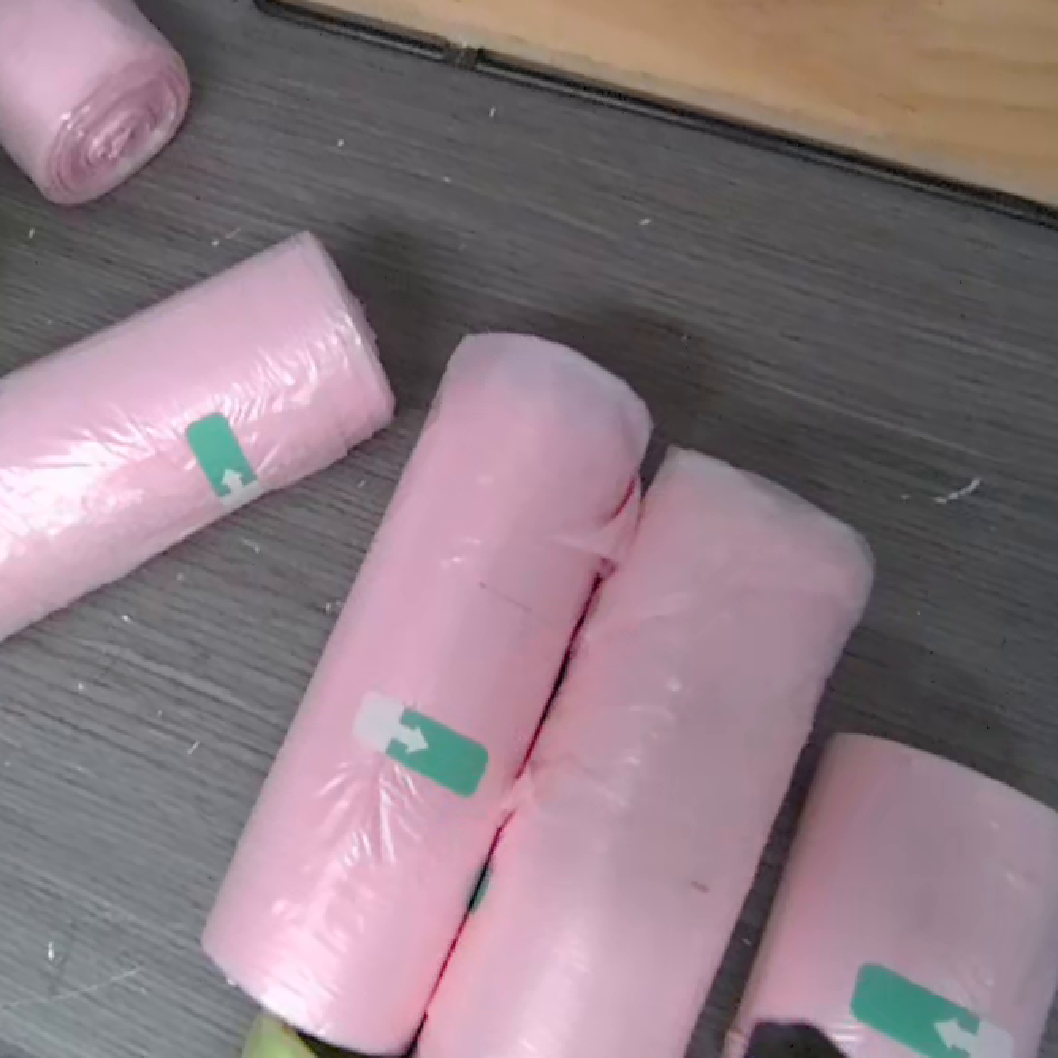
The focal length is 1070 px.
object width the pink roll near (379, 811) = 0.047 m
